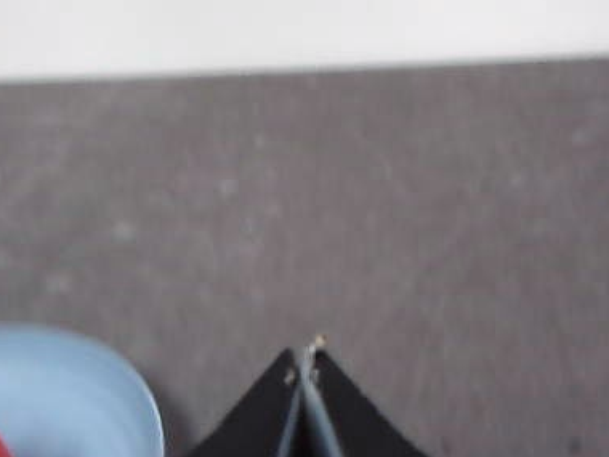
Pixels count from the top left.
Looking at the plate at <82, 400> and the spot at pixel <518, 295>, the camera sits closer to the plate at <82, 400>.
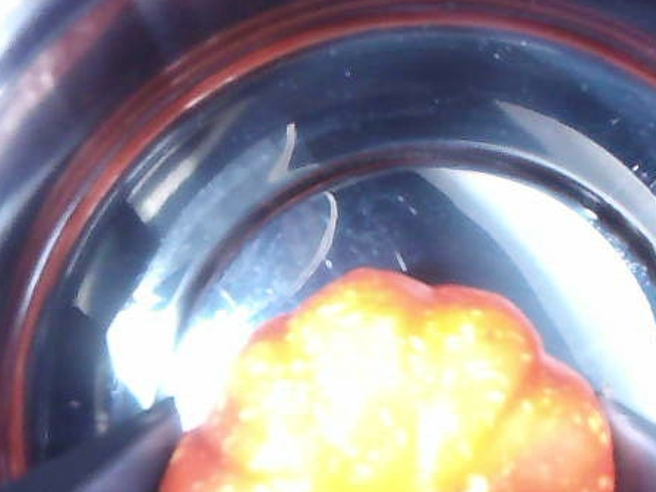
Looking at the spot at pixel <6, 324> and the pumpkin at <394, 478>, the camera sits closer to the pumpkin at <394, 478>.
